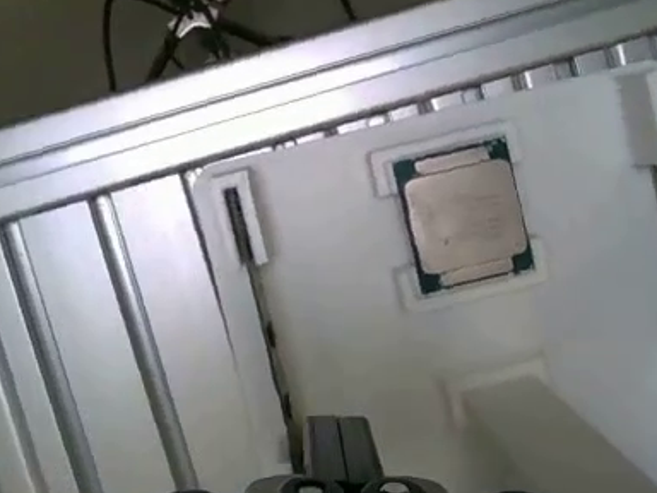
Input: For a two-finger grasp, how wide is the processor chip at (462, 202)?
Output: 4.3 centimeters
